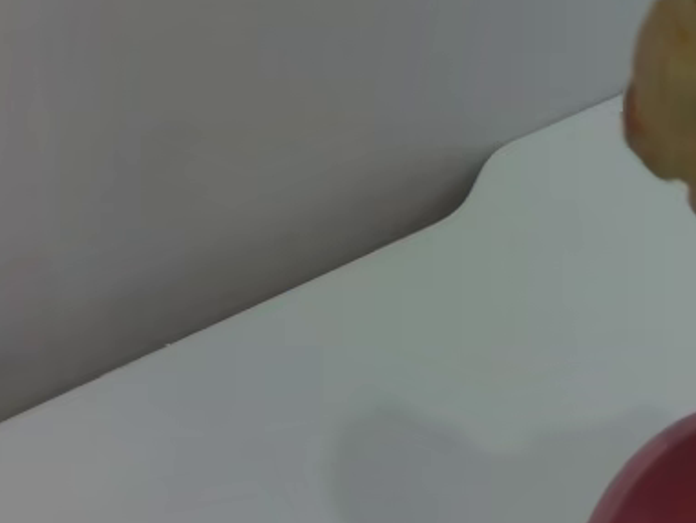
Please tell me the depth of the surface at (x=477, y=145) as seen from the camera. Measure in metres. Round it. Depth: 0.49 m.
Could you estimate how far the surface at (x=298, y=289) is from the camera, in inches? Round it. 17 in from the camera.
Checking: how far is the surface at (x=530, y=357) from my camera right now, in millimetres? Maybe 415 mm.
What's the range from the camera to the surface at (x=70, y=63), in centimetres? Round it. Somewhere near 33 cm.
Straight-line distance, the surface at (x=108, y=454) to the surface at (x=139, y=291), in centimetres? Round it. I get 7 cm.
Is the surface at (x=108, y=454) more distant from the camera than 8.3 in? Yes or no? yes
